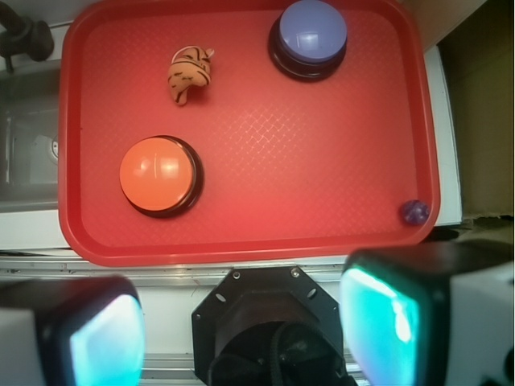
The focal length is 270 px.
In a mirrored copy of the camera image, which side of the tiny shiny purple ball located at (414, 211) would the purple button located at (311, 37) appear on: right or left?
Answer: Right.
Counting the tiny shiny purple ball located at (414, 211) and the orange striped plush toy located at (188, 73), how many lie further left in the image than the orange striped plush toy located at (188, 73): one or none?
Answer: None.
Moving the orange-topped button located at (161, 175) the greatest distance sideways to touch a side border, which border, right or left, would it touch?
Answer: Right.
After an up-down flip of the picture, where would the orange striped plush toy located at (188, 73) sit relative to the purple button located at (311, 37): left or right?
Answer: Left.
Panning which way, left or right, would be a mistake if you want the orange-topped button located at (161, 175) centred in the shot?
Answer: Right.
